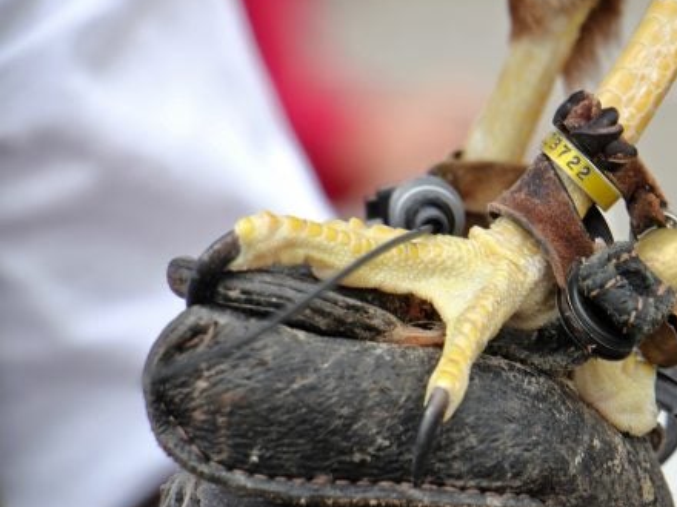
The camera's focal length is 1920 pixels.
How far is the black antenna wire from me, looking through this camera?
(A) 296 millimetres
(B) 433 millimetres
A

